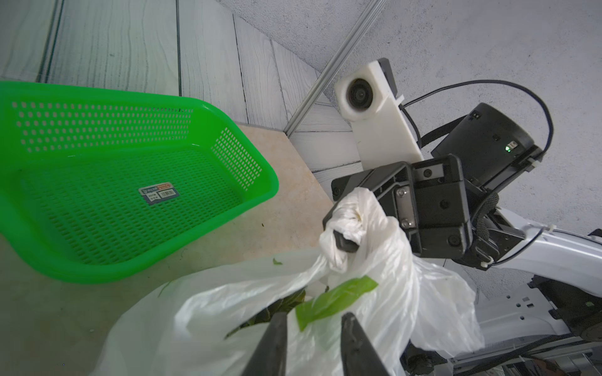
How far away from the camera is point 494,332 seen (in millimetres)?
347

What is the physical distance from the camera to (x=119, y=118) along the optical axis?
0.341 meters

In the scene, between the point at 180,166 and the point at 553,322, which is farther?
the point at 180,166

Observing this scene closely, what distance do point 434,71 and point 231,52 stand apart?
1.897 feet

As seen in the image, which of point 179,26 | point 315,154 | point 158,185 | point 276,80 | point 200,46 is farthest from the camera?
point 315,154

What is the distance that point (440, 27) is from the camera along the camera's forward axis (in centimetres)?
60.4

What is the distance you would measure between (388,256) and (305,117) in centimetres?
83.0

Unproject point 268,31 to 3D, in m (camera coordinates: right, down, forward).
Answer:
(-0.106, -0.420, 0.561)

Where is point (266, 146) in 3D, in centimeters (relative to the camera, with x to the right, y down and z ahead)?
(-14.0, -16.4, 70.7)

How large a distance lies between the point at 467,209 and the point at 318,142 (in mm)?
736

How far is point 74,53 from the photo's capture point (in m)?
0.367

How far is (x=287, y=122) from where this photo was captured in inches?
34.40

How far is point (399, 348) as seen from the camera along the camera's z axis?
0.089 m

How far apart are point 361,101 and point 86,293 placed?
0.367 m

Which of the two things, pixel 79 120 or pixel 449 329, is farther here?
pixel 79 120

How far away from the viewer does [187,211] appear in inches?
15.30

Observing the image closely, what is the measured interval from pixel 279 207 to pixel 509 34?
0.716 m

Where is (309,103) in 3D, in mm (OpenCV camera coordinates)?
(5, -346, 815)

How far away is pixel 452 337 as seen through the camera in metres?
0.097

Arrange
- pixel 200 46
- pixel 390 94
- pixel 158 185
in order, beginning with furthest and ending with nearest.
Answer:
pixel 200 46 > pixel 158 185 > pixel 390 94

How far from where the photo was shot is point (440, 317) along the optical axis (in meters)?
0.102

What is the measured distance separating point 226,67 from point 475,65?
0.673 metres

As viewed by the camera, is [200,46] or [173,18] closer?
[173,18]
